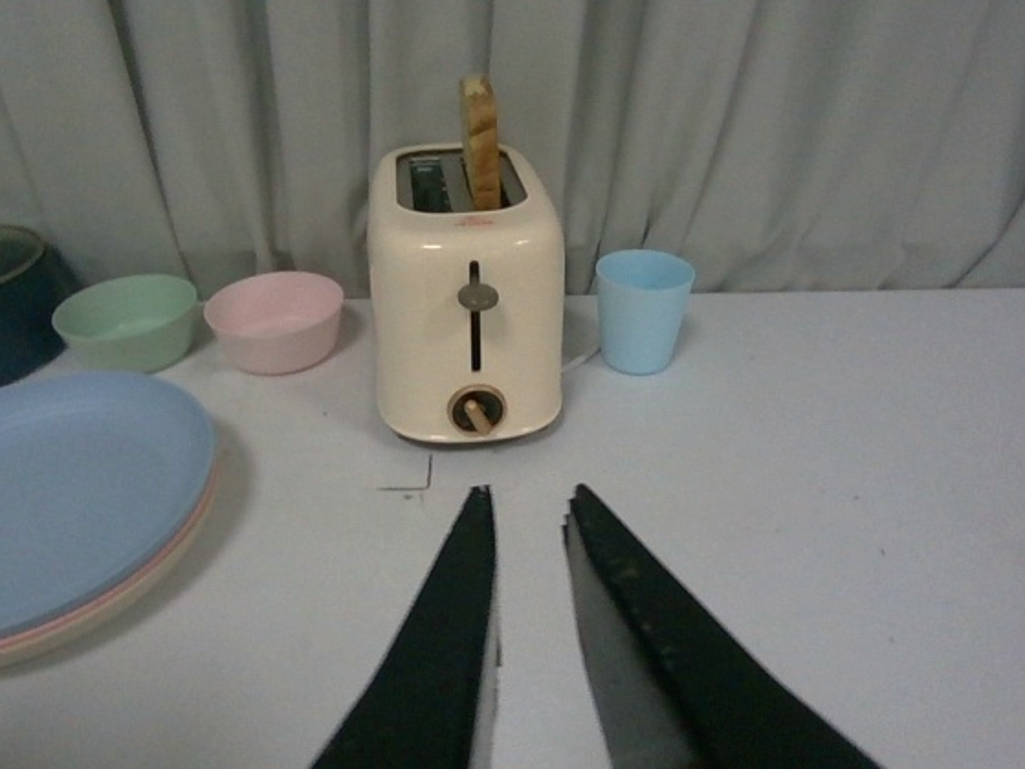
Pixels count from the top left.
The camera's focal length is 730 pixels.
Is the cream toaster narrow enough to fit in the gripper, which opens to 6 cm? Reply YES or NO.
NO
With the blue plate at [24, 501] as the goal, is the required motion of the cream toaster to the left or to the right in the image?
Left
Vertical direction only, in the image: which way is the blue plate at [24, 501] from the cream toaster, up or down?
Down
